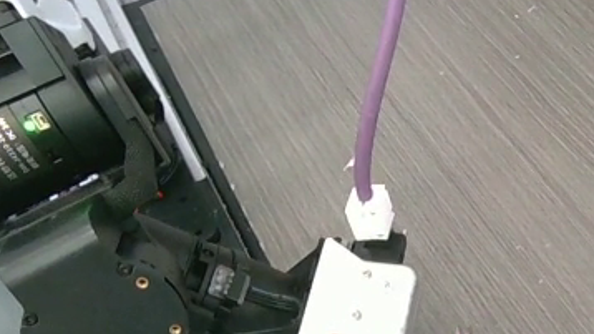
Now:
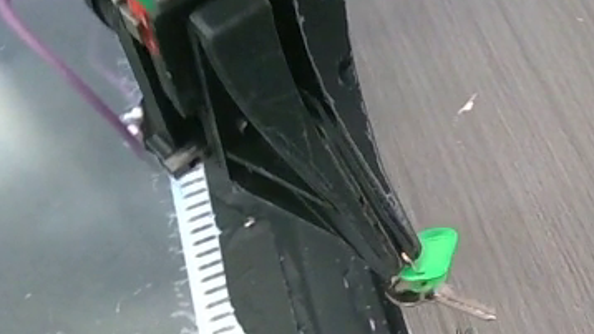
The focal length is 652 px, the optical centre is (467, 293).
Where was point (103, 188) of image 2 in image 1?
[6, 293]
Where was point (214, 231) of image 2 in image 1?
hidden
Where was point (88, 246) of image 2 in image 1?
out of view
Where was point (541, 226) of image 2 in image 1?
[434, 258]
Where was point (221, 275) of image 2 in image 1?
out of view
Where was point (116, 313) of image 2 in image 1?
out of view
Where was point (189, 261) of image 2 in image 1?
out of view
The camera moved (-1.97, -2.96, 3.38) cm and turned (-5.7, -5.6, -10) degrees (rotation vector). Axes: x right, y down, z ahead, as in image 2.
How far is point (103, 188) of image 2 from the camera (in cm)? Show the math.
Match in image 1: (6, 293)
Lens distortion: small
Corrected for the turn = (6, 293) rotated by (5.7, 5.6, 10) degrees = (103, 159)
Parallax in y = 159 - 188 = -29 px
Pixels from centre = 159 - 293 = -134 px
Depth = (focal length * move down - pixels from centre * move ahead) / parallax = (652 * (-2.96) - (-134) * 3.38) / (-29) = (-1929.92 - (-452.92)) / (-29) = -1477 / (-29) = 50.9 cm
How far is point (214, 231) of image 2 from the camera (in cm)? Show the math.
Match in image 1: hidden, so can't triangulate
Depth by eye ≈ 48.5 cm
